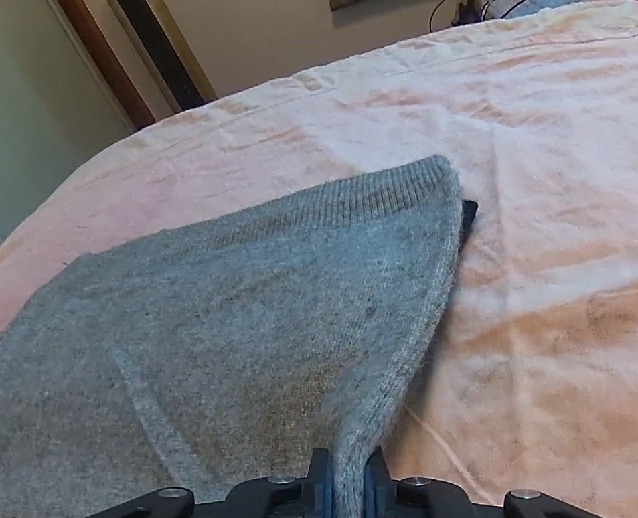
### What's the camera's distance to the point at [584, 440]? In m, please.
0.147 meters.

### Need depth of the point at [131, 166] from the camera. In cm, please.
70.2 centimeters.

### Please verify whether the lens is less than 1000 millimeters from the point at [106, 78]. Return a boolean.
False

